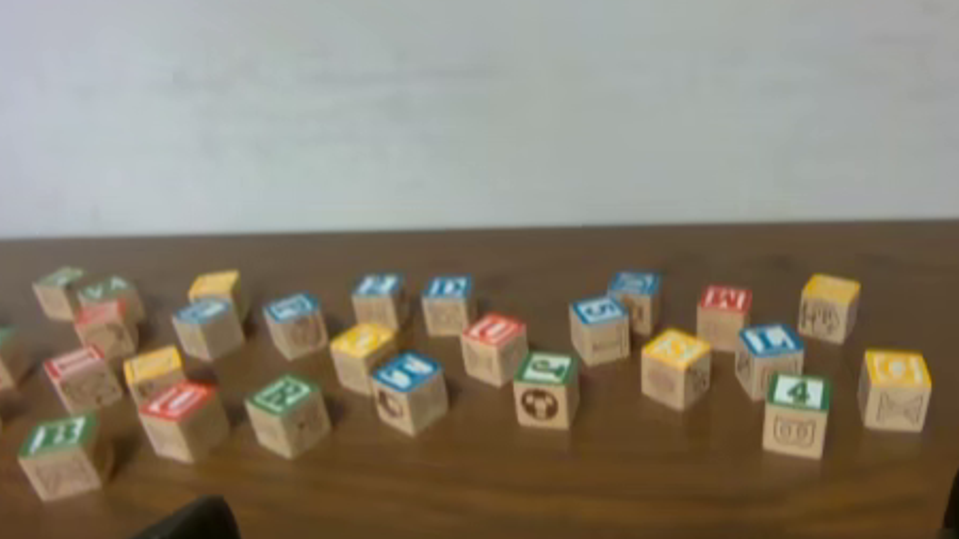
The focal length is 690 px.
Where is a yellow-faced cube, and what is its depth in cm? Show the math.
Position in the image: (891, 393)
Edge pixels: (892, 428), (897, 351)
Size in the image = √((897 − 892)² + (428 − 351)²) = 77 px
True size ≈ 4.1 cm
Distance = focal length × true size / size in the image = 690 × 4.1 / 77 = 36.7 cm
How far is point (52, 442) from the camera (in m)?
0.358
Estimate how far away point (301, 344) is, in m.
0.464
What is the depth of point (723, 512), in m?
0.327
